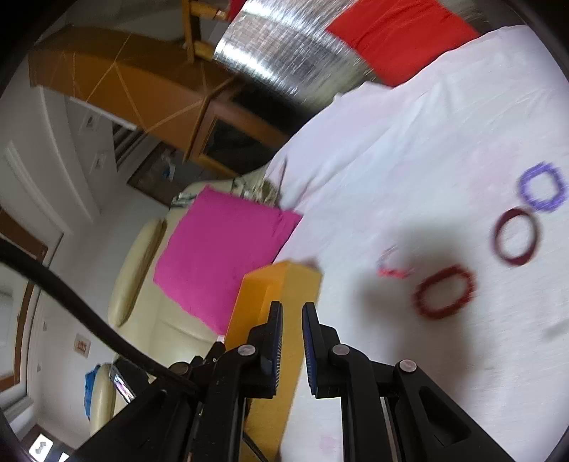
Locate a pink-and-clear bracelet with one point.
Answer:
(393, 267)

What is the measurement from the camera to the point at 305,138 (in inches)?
21.82

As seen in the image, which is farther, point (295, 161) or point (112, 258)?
point (112, 258)

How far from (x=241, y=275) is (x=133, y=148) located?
461.0cm

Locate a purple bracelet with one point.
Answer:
(542, 191)

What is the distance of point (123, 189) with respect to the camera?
11.150 ft

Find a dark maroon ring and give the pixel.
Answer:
(516, 236)

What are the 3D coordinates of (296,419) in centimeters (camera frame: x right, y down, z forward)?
(1.1, 22.8, 23.1)

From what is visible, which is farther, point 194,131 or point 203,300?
point 194,131

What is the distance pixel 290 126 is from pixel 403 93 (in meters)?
0.600

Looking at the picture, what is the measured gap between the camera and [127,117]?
0.767 meters

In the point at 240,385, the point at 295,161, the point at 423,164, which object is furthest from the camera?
the point at 295,161

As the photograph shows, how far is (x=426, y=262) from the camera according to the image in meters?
0.195

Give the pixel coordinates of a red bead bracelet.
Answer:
(445, 291)

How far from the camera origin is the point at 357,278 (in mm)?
274

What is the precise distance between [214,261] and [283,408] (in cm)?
39.2

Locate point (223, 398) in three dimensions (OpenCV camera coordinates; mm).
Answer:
(-19, 44, 52)

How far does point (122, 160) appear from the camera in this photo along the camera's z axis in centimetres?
307.4

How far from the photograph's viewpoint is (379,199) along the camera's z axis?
0.298 metres

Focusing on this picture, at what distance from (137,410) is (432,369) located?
20.2 centimetres

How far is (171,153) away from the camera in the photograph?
148.26 inches
